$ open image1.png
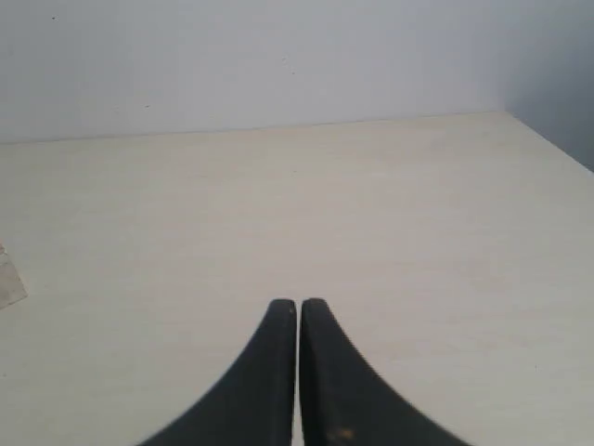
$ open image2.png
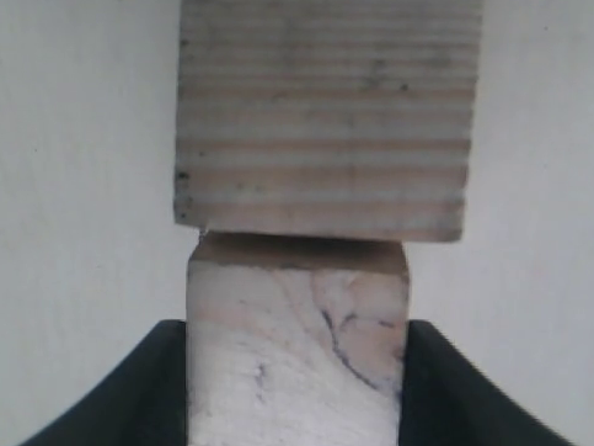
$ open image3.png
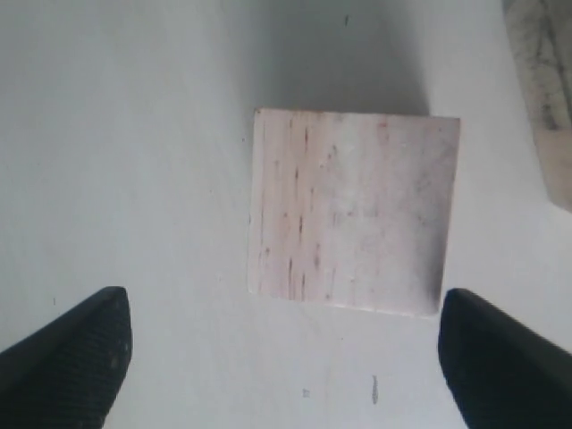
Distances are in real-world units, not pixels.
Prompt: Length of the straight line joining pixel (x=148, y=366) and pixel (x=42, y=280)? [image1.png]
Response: Approx. 147 mm.

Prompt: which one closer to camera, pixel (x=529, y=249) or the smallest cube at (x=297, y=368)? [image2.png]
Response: The smallest cube at (x=297, y=368).

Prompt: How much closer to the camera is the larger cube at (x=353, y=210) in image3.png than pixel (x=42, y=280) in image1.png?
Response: 271 mm.

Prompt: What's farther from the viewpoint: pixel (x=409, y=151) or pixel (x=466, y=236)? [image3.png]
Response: Pixel (x=466, y=236).

